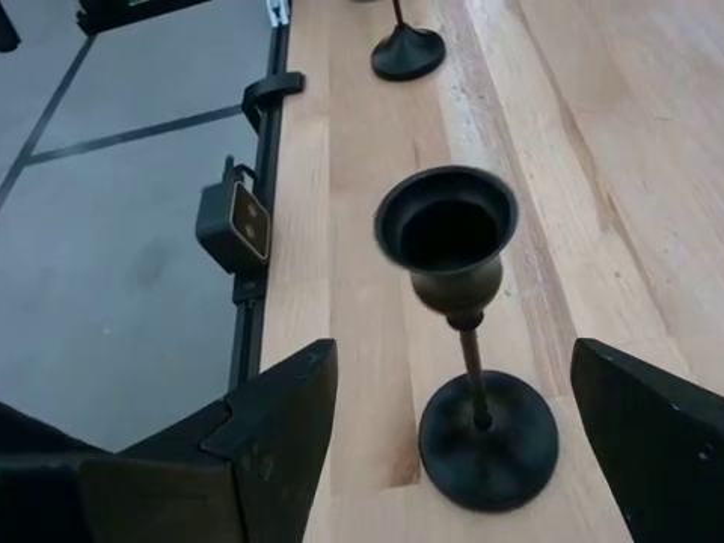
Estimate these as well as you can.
how far away is the surface at 127,249 from the surface at 80,172

65 cm

Which is more close to camera, the surface at 50,202 or the surface at 127,249?

the surface at 127,249

Where along the depth axis is the surface at 80,172, counting from the camera?

226 cm

